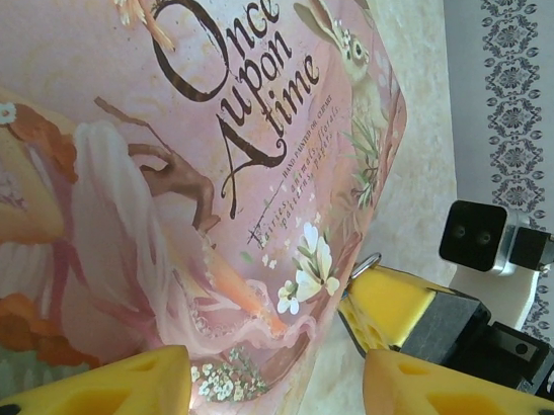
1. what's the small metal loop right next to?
it's next to the tip of the yellow gripper finger on the right, by the edge of the pink illustrated item.
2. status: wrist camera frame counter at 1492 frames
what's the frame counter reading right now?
1492 frames
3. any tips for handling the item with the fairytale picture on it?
grip it gently by its edges so the printed artwork doesn't get scratched.
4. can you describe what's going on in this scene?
a pink item with a fairytale-style illustration and fancy dark lettering fills much of the view, sitting on a pale mottled surface. yellow gripper fingers show at the bottom edge, and another yellow and black gripper with a small dark camera-like box is on the right. a strip of dark ornamental pattern runs along the far right.
5. Quick one: how much further out is the spot at x=394, y=113 than the spot at x=86, y=277 in inches? Tell me briefly.
Just about 5.0 inches.
